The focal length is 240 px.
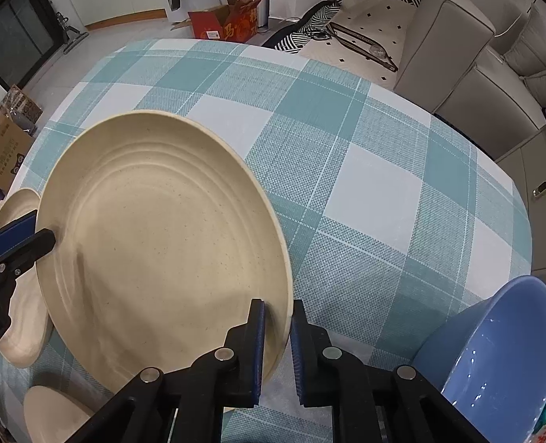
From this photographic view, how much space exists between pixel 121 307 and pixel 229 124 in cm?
17.1

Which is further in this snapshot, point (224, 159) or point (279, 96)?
point (279, 96)

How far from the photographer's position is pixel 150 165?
13.6 cm

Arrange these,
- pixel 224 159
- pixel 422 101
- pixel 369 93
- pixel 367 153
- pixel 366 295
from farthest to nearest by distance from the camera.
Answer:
1. pixel 422 101
2. pixel 369 93
3. pixel 367 153
4. pixel 366 295
5. pixel 224 159

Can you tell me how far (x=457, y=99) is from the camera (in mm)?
596

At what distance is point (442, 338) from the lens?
0.106m

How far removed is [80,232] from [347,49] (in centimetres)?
120.3

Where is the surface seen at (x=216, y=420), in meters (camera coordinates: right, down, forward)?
(-0.015, 0.052, 0.046)

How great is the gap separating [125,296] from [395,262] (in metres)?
0.198

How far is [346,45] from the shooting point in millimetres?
886

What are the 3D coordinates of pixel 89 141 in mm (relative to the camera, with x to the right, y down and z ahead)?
(-124, -59, 123)

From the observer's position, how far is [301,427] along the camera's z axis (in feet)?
0.425

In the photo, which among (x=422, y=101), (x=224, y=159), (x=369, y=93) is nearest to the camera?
(x=224, y=159)

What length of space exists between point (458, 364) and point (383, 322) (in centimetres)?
8.6

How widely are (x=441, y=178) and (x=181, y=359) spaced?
265 mm

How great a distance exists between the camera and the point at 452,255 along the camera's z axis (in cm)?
16.9

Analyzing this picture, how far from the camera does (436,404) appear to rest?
0.142ft

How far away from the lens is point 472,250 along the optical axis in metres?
0.171

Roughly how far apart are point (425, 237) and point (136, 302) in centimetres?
22.5

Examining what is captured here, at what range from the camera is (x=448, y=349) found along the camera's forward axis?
8.7cm

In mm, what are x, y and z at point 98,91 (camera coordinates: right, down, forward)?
(-231, -183, 226)

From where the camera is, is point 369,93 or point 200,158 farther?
point 369,93
